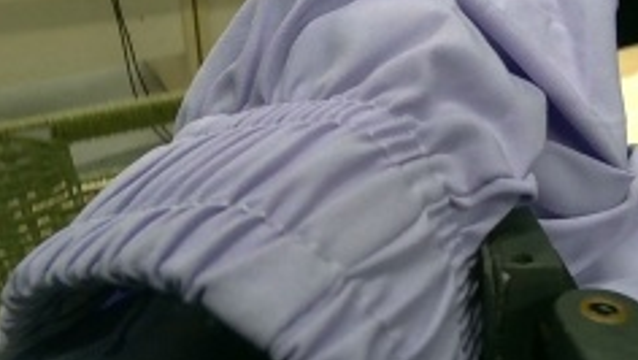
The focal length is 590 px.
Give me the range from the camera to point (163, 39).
Approximately 150.9cm.
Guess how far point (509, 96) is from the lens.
Approximately 8.9cm.
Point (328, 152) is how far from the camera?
Approximately 7.3cm.
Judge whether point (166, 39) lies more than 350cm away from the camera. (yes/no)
No.
